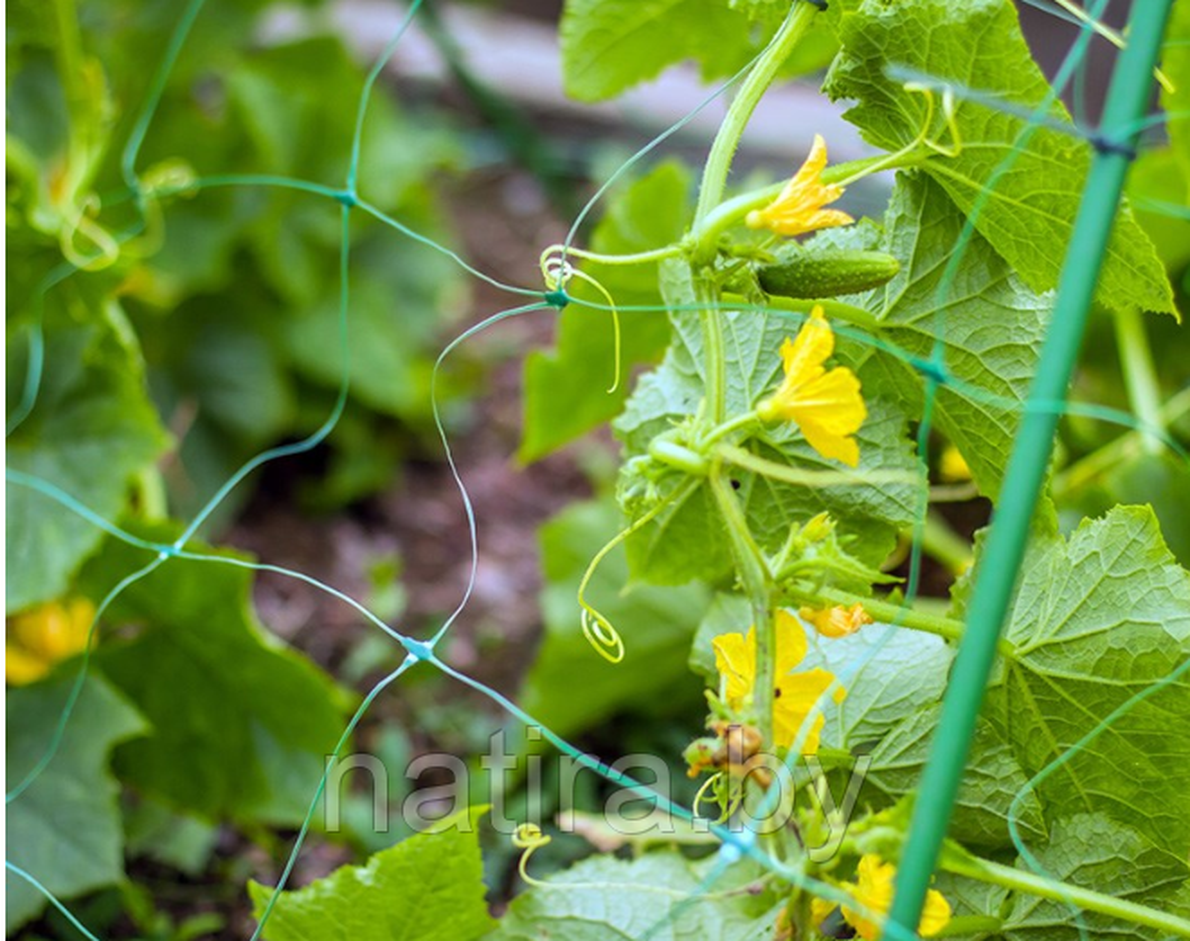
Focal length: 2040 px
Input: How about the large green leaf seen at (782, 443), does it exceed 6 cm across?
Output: Yep
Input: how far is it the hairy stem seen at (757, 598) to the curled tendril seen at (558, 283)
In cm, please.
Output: 13.8 cm
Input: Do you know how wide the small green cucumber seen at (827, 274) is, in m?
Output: 0.014 m
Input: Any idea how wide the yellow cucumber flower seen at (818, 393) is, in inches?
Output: 1.8 in
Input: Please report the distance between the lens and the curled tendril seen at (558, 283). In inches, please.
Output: 27.5 in
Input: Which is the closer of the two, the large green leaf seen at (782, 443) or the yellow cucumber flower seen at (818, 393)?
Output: The yellow cucumber flower
